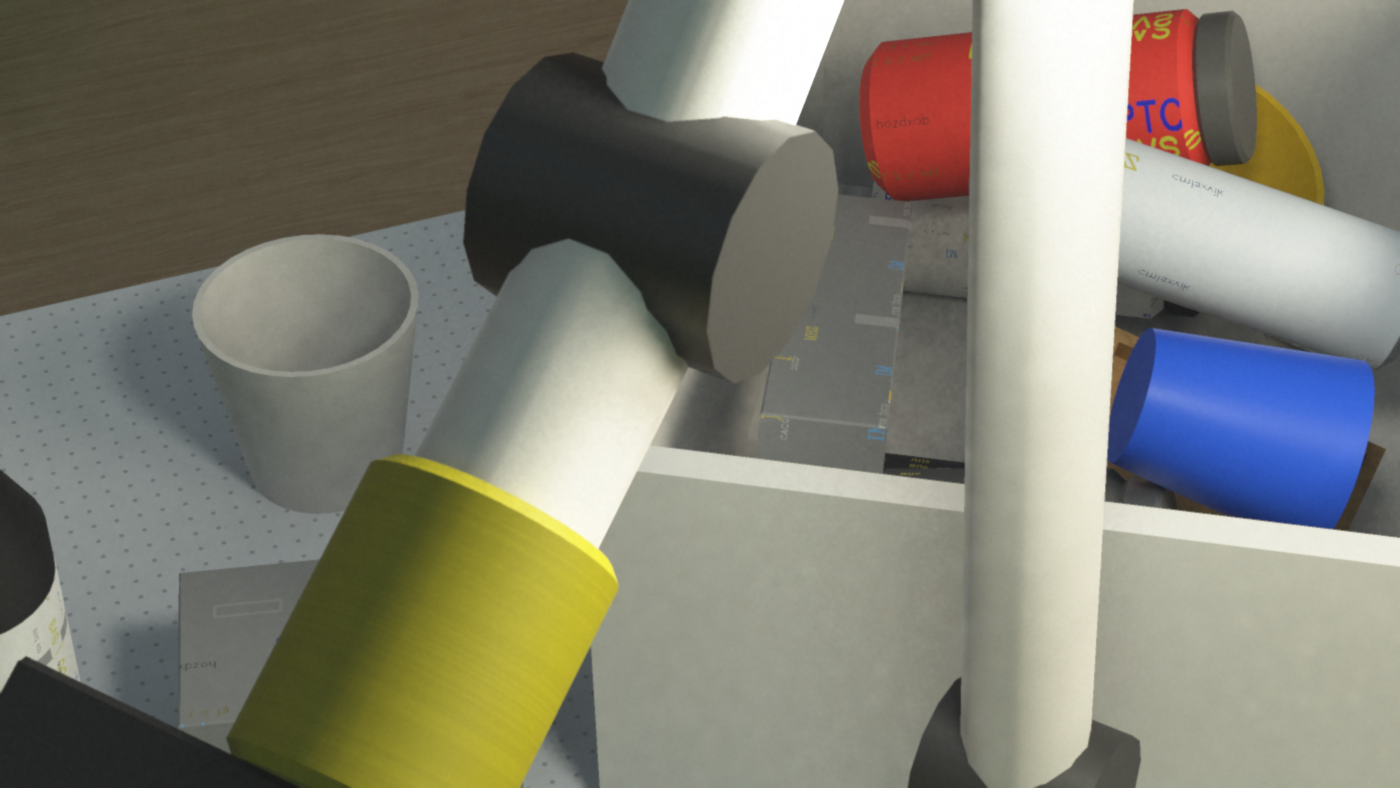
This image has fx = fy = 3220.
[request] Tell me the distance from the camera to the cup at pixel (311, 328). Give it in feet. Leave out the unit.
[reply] 4.4
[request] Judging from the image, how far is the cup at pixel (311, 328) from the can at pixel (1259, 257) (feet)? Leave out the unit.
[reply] 1.3
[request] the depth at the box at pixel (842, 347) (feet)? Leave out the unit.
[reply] 3.8
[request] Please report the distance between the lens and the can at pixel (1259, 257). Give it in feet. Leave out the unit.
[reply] 3.9
